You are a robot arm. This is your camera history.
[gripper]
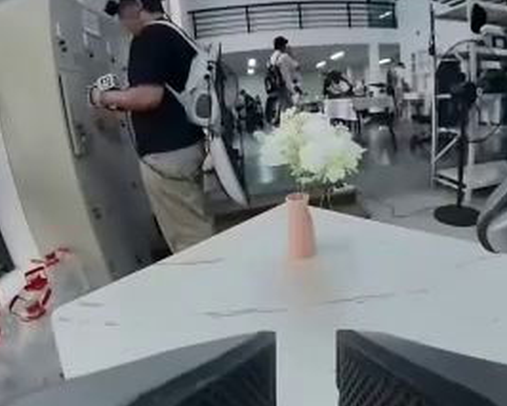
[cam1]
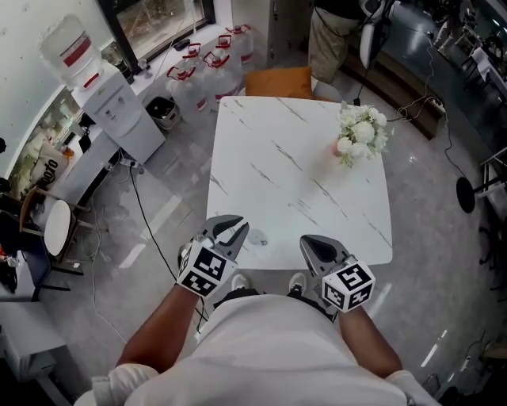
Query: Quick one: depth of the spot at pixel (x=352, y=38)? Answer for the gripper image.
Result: 4.42 m
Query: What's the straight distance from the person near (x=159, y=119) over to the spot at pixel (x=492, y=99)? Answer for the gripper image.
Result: 2.77 m
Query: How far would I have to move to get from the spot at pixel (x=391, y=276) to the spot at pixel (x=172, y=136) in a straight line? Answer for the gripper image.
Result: 1.25 m
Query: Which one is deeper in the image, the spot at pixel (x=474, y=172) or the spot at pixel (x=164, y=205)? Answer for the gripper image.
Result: The spot at pixel (x=474, y=172)
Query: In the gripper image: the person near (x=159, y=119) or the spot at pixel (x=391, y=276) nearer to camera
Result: The spot at pixel (x=391, y=276)
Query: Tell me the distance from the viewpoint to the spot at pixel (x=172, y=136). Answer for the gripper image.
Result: 1.42 m
